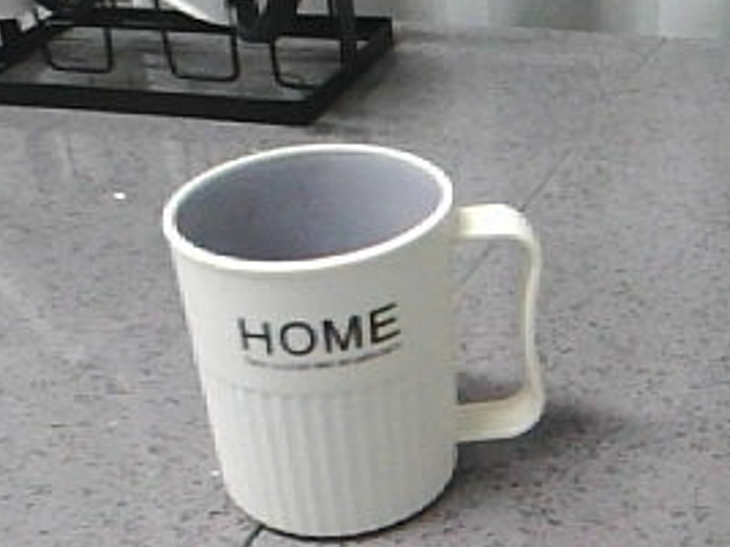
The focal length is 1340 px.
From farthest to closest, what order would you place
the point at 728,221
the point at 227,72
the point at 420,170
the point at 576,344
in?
the point at 227,72, the point at 728,221, the point at 576,344, the point at 420,170

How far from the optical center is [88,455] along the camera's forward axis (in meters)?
0.450

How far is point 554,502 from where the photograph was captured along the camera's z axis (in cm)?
40.7

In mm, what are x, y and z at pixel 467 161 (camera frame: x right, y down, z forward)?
(48, -52, 632)

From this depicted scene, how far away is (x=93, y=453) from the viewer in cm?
45.0

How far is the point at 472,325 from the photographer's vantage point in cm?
50.3

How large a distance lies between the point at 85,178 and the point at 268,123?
0.099 metres

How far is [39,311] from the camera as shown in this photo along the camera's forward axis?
542 millimetres

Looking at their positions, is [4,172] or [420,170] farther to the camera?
[4,172]

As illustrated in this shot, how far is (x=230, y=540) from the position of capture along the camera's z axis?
403mm

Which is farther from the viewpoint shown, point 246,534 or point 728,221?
point 728,221

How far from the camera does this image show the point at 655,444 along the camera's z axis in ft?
1.401

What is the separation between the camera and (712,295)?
506 millimetres

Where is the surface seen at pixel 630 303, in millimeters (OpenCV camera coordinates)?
(100, 11, 507)

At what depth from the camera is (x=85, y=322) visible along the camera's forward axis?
53.0cm

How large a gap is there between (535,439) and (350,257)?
12.3 cm

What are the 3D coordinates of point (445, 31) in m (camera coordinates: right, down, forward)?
(0.047, -0.140, 0.793)

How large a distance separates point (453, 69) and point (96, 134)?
0.639ft

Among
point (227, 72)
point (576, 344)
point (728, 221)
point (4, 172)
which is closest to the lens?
point (576, 344)

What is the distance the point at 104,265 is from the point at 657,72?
31.4 cm

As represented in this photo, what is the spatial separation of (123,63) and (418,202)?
16.88 inches

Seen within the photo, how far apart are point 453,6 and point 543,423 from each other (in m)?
0.429
